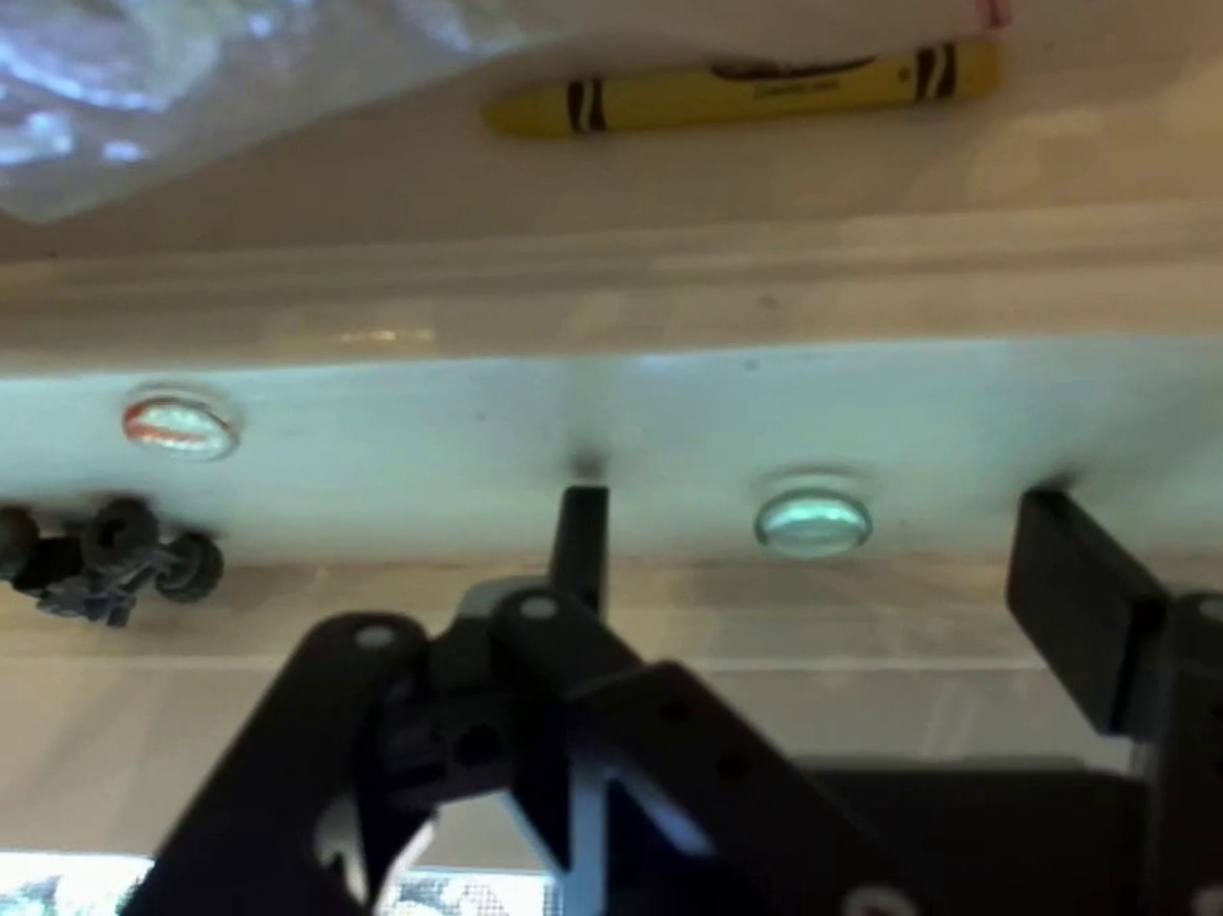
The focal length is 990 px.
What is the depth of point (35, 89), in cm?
8.2
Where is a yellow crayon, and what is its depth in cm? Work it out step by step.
Position in the image: (743, 93)
Endpoints: (484, 119), (1002, 65)
Span in the image = √((1002 - 484)² + (119 - 65)²) = 521 px
Actual span ≈ 9.1 cm
Distance from the camera = focal length · actual span / span in the image = 990 · 9.1 / 521 = 17.3 cm
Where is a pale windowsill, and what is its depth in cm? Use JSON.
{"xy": [406, 425], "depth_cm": 14.4}
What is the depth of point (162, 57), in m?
0.080
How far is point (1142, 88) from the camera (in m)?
0.168
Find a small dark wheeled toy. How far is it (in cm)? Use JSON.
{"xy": [96, 560], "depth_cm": 17.3}
